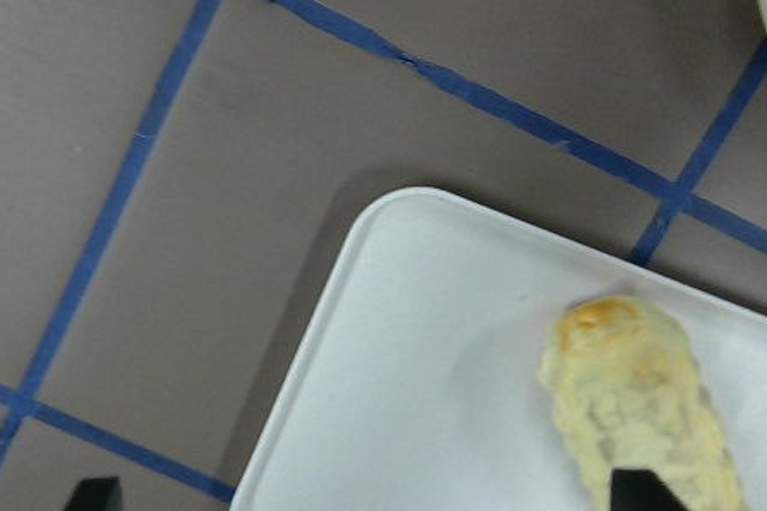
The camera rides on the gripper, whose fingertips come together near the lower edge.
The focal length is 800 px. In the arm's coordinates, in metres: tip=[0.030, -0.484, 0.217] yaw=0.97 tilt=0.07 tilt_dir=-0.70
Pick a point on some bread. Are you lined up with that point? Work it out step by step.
Bread: at (620, 372)
Going straight down, the gripper lands at: (331, 237)
Error right in the picture ≈ 0.126 m
Error up in the picture ≈ -0.054 m
Picture right, in the arm's axes = (cos(yaw), sin(yaw)) = (cos(0.97), sin(0.97)) = (0.565, 0.825)
Picture up, in the arm's axes = (-sin(yaw), cos(yaw)) = (-0.825, 0.565)
Move = error right · picture right + error up · picture up = 0.126 · (0.565, 0.825) + (-0.054) · (-0.825, 0.565) = (0.116, 0.073) m
Target = tip + move = (0.030, -0.484) + (0.116, 0.073) = (0.146, -0.411) m
Distance to move = √(0.116² + 0.073²) = 0.137 m
Lined up (within 0.02 m)? 0.137 ≥ 0.02, so no
